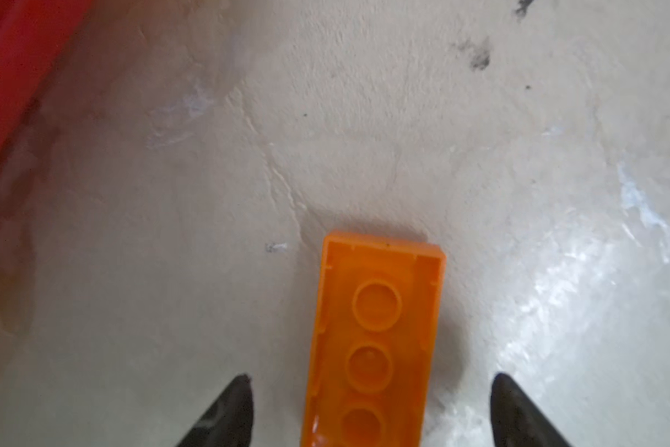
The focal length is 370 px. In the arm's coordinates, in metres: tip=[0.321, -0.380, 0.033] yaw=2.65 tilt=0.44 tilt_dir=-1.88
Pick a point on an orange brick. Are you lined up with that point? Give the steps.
Orange brick: at (372, 362)
Where the gripper would land: (368, 381)
Offset right in the picture ≈ 0.001 m
Offset up in the picture ≈ 0.005 m
Picture right, in the arm's axes = (cos(yaw), sin(yaw)) = (cos(2.65), sin(2.65)) = (-0.882, 0.472)
Picture up, in the arm's axes = (-sin(yaw), cos(yaw)) = (-0.472, -0.882)
Move = offset right * picture right + offset up * picture up = 0.001 * (-0.882, 0.472) + 0.005 * (-0.472, -0.882) = (-0.003, -0.004) m
Target = tip + move = (0.321, -0.380) + (-0.003, -0.004) = (0.318, -0.384) m
Distance to move = sqrt((-0.003)^2 + (-0.004)^2) = 0.005 m
Lined up (within 0.02 m)? 0.005 < 0.02, so yes
